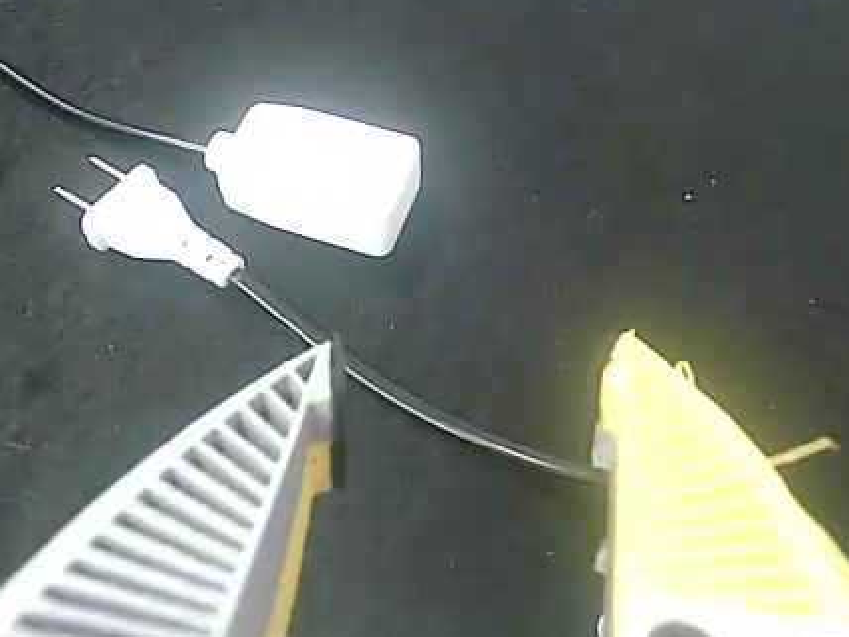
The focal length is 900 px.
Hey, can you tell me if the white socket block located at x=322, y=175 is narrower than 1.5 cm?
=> nope
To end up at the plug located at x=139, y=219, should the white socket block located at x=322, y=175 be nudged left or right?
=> left
